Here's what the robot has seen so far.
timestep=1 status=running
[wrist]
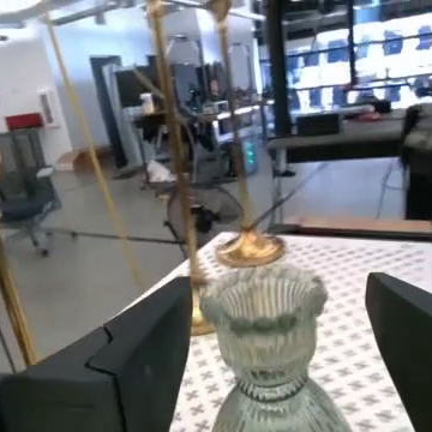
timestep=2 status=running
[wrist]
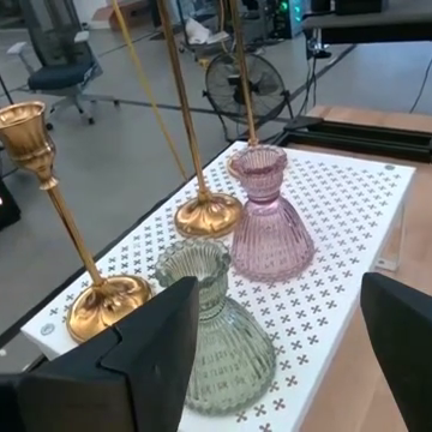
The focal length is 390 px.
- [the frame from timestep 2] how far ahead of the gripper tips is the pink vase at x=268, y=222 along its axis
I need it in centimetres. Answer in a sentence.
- The pink vase at x=268, y=222 is 17.2 cm ahead.
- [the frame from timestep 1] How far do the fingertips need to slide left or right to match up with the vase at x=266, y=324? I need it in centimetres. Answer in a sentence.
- I'd say 0.4 cm left.
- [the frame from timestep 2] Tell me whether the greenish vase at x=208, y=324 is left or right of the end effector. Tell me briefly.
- Left, judging by the image.
